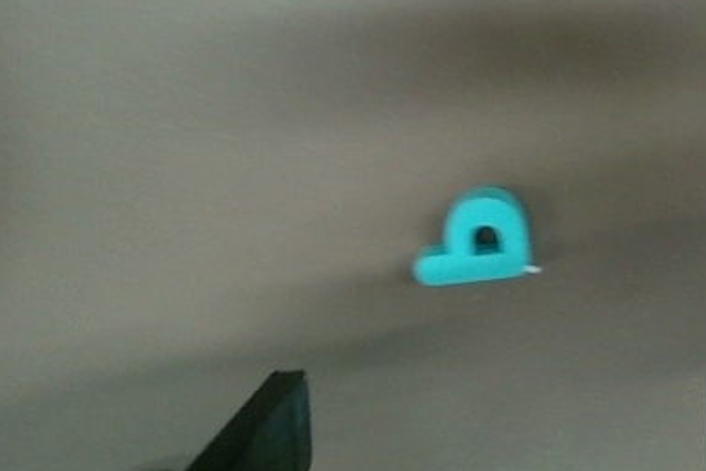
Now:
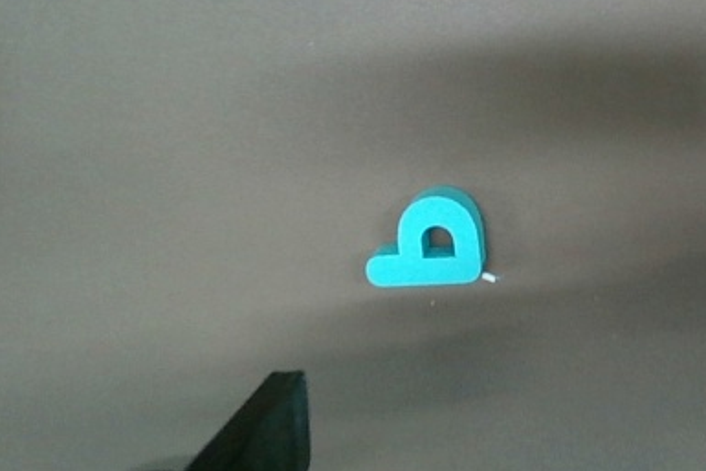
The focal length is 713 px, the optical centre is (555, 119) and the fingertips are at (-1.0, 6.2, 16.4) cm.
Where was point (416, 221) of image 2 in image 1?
[463, 220]
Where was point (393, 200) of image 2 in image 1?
[437, 200]
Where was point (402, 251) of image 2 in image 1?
[450, 251]
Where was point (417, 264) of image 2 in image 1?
[465, 262]
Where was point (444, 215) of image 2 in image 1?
[491, 214]
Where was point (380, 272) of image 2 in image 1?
[429, 271]
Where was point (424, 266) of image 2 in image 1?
[472, 263]
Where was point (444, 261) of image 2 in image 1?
[492, 257]
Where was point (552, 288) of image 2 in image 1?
[593, 275]
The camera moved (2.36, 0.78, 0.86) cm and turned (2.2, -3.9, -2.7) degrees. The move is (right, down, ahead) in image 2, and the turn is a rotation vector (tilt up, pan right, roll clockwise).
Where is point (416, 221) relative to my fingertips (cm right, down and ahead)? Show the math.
Match in image 1: (463, 220)
Lens distortion: small
Corrected for the turn = (463, 220) rotated by (-2.2, 3.9, 2.7) degrees = (506, 244)
Shift in x = 506 - 416 = 90 px
Pixels from centre = 506 - 555 = -49 px
Depth = (focal length * move right - pixels from centre * move ahead) / shift = (713 * 2.36 - (-49) * 0.86) / 90 = (1682.68 - (-42.14)) / 90 = 1724.82 / 90 = 19.2 cm
Right of the camera = (x - centre x) * depth / focal length = (416 - 555) * 19.2 / 713 = -3.7 cm
Down from the camera = (y - centre y) * depth / focal length = (221 - 119) * 19.2 / 713 = 2.7 cm
Offset = (right, down, depth) - fingertips = (-3.7, 2.7, 19.2) - (-1.0, 6.2, 16.4) = (-2.7, -3.5, 2.8) cm
Would closing now pinch that exact spot? no
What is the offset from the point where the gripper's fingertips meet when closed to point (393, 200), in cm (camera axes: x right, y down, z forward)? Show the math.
Match in image 1: (437, 200)
Lens distortion: small
Corrected for the turn = (437, 200) rotated by (-2.2, 3.9, 2.7) degrees = (482, 223)
Shift in x = 482 - 393 = 89 px
Pixels from centre = 482 - 555 = -73 px
Depth = (focal length * move right - pixels from centre * move ahead) / shift = (713 * 2.36 - (-73) * 0.86) / 89 = (1682.68 - (-62.78)) / 89 = 1745.46 / 89 = 19.6 cm
Right of the camera = (x - centre x) * depth / focal length = (393 - 555) * 19.6 / 713 = -4.5 cm
Down from the camera = (y - centre y) * depth / focal length = (200 - 119) * 19.6 / 713 = 2.2 cm
Offset = (right, down, depth) - fingertips = (-4.5, 2.2, 19.6) - (-1.0, 6.2, 16.4) = (-3.5, -4.0, 3.2) cm
Would closing now pinch that exact spot? no
